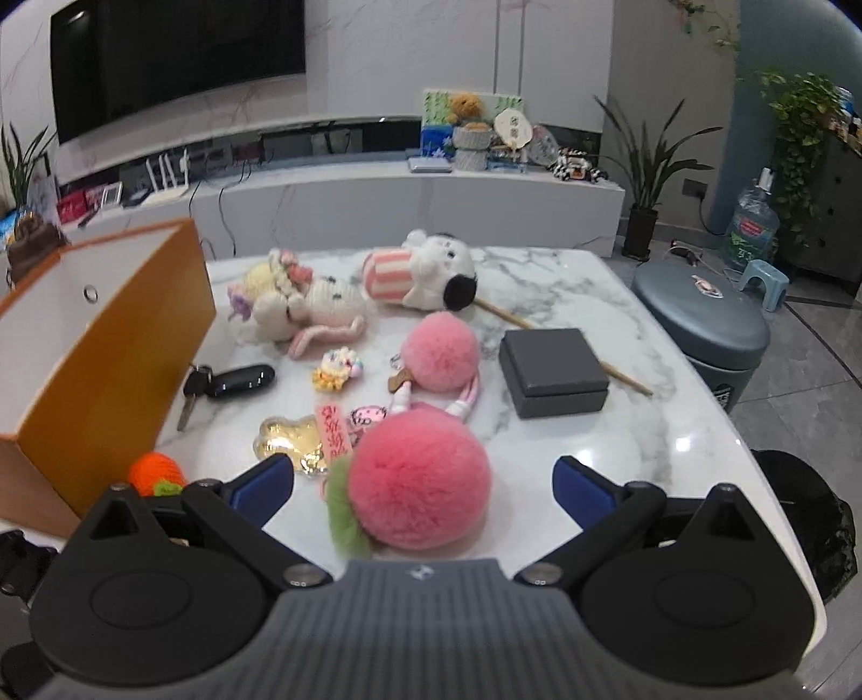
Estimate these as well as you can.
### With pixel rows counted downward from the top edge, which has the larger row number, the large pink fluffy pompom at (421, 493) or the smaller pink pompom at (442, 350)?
the large pink fluffy pompom

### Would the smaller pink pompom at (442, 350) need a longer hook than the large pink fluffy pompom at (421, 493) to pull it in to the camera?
yes

